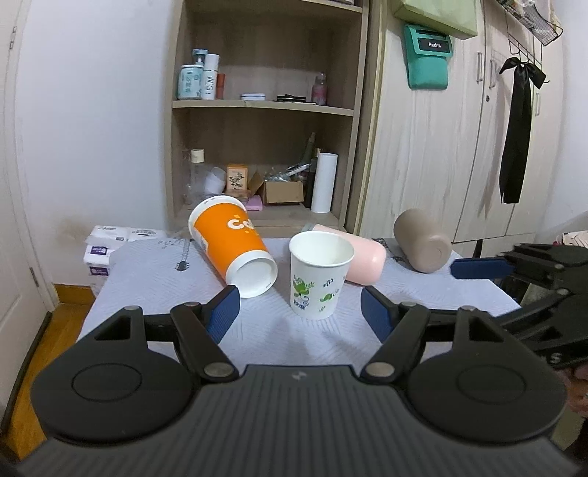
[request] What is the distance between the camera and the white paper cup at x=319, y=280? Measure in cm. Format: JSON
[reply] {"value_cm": 26.0}
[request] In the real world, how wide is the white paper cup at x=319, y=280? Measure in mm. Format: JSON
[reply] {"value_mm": 56}
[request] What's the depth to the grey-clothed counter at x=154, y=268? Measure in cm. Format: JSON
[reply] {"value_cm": 33.7}
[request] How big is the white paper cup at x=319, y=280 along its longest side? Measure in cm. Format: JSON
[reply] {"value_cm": 9.8}
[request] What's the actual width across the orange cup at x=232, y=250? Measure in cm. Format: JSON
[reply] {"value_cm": 6.9}
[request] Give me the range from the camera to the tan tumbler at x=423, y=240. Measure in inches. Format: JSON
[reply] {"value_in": 14.9}
